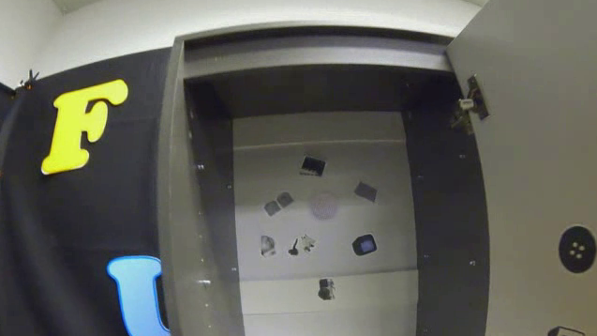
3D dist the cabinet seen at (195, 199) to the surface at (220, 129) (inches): 7.9
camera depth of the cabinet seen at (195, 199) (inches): 14.4
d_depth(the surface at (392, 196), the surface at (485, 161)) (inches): 10.0
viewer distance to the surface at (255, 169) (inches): 23.6
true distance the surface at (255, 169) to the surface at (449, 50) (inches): 16.7
